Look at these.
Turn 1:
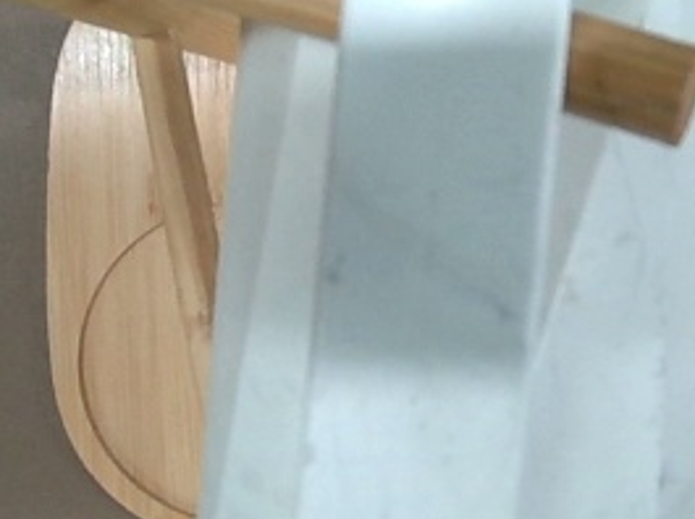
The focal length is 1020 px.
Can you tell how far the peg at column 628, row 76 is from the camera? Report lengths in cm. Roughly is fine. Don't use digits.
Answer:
Nine centimetres.
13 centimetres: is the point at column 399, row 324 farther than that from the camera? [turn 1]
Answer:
No.
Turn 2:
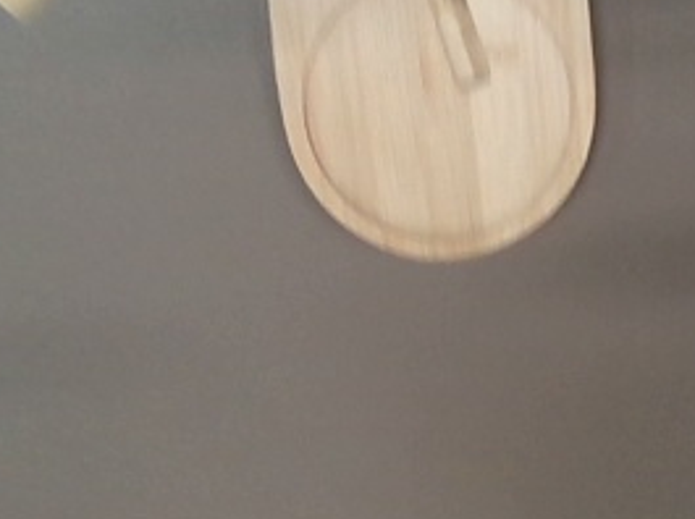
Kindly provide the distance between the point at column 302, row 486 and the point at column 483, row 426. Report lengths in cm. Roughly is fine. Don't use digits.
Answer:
Ten centimetres.
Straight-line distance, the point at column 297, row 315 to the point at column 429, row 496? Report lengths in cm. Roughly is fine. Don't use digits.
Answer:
Eleven centimetres.
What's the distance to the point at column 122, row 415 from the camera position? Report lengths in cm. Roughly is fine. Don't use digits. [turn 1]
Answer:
Thirty-eight centimetres.
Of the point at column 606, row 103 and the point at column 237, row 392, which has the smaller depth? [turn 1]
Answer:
The point at column 606, row 103.
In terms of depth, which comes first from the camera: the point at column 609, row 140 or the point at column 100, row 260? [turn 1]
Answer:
The point at column 609, row 140.
